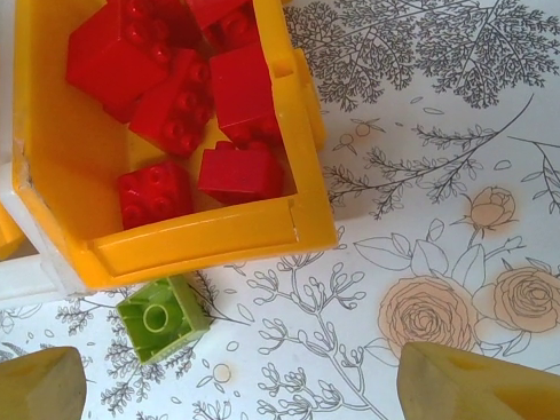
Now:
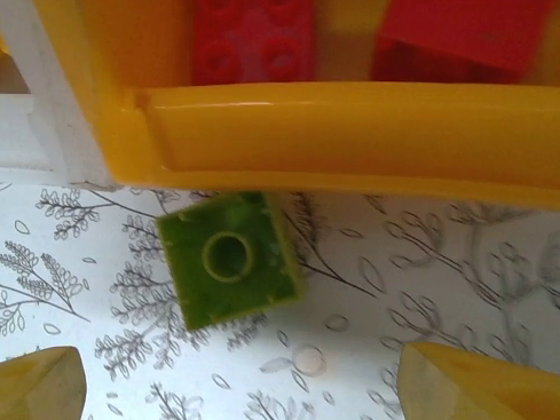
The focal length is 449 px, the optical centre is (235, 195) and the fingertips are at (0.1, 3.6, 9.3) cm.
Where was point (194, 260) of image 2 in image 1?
[140, 324]
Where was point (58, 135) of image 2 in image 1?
[56, 271]
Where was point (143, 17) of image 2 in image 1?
[88, 205]
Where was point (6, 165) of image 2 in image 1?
[33, 293]
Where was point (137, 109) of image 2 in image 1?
[89, 250]
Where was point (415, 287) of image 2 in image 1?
[270, 314]
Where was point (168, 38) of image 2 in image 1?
[106, 209]
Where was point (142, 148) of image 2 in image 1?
[96, 268]
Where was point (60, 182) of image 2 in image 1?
[63, 296]
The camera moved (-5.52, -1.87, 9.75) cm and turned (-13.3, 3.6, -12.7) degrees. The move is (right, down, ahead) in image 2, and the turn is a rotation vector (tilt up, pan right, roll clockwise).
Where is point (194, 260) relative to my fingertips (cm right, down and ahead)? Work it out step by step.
Same point in image 1: (140, 324)
Lens distortion: small
Corrected for the turn = (140, 324) rotated by (13.3, -3.6, 12.7) degrees = (99, 192)
Parallax in x = 99 - 194 = -95 px
Pixels from centre = 99 - 235 = -136 px
Depth = (focal length * move right - pixels from centre * move ahead) / parallax = (449 * (-5.52) - (-136) * 9.75) / (-95) = (-2478.48 - (-1326)) / (-95) = -1152.48 / (-95) = 12.1 cm
Right of the camera = (x - centre x) * depth / focal length = (194 - 235) * 12.1 / 449 = -1.1 cm
Down from the camera = (y - centre y) * depth / focal length = (260 - 195) * 12.1 / 449 = 1.8 cm
Offset = (right, down, depth) - fingertips = (-1.1, 1.8, 12.1) - (0.1, 3.6, 9.3) = (-1.2, -1.8, 2.8) cm
Between the fingers? no
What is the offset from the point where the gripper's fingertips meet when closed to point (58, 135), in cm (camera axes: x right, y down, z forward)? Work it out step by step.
Same point in image 1: (56, 271)
Lens distortion: small
Corrected for the turn = (56, 271) rotated by (13.3, -3.6, 12.7) degrees = (22, 122)
Parallax in x = 22 - 58 = -36 px
Pixels from centre = 22 - 235 = -213 px
Depth = (focal length * move right - pixels from centre * move ahead) / parallax = (449 * (-5.52) - (-213) * 9.75) / (-36) = (-2478.48 - (-2076.75)) / (-36) = -401.73 / (-36) = 11.2 cm
Right of the camera = (x - centre x) * depth / focal length = (58 - 235) * 11.2 / 449 = -4.4 cm
Down from the camera = (y - centre y) * depth / focal length = (135 - 195) * 11.2 / 449 = -1.5 cm
Offset = (right, down, depth) - fingertips = (-4.4, -1.5, 11.2) - (0.1, 3.6, 9.3) = (-4.5, -5.1, 1.9) cm
Between the fingers? no
